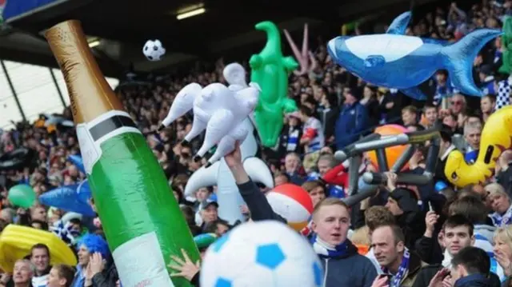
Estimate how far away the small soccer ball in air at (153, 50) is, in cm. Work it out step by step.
Edge pixels: (142, 50), (165, 50)
Actual span ≈ 25.4 cm
Span in pixels = 165 − 142 = 23 px
Focal length ≈ 980 px
Distance from the camera = focal length × actual span ÷ span in pixels = 980 × 25.4 ÷ 23 = 1082.3 cm
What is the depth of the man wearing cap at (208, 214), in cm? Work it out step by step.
Edge pixels: (208, 198), (209, 231)
Actual span ≈ 27.3 cm
Span in pixels = √((209 − 208)² + (231 − 198)²) = 33 px
Distance from the camera = focal length × actual span ÷ span in pixels = 980 × 27.3 ÷ 33 = 810.7 cm
